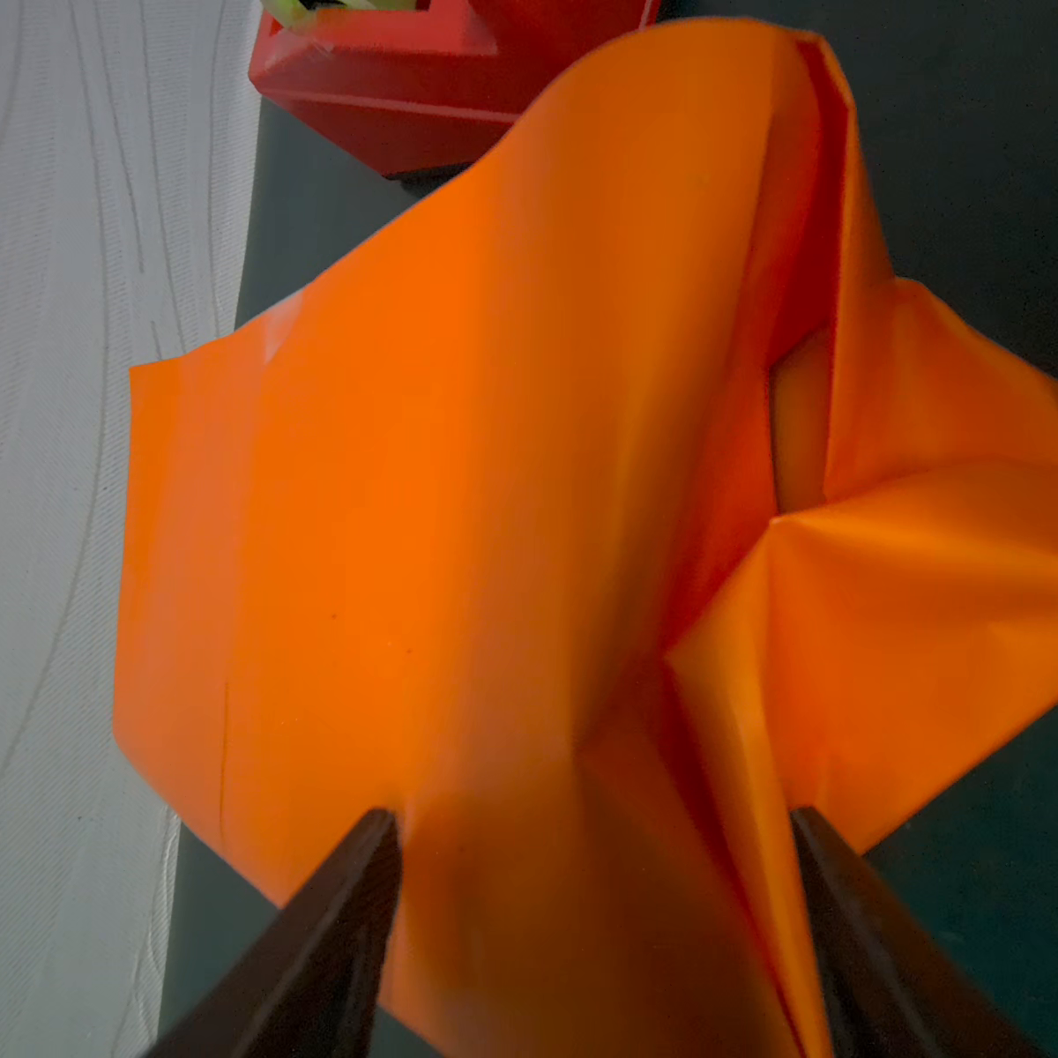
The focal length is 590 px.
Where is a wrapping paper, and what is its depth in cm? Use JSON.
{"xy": [620, 541], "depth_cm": 8.1}
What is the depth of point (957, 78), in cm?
12.9
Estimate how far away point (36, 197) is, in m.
0.332
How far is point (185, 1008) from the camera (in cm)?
31.2
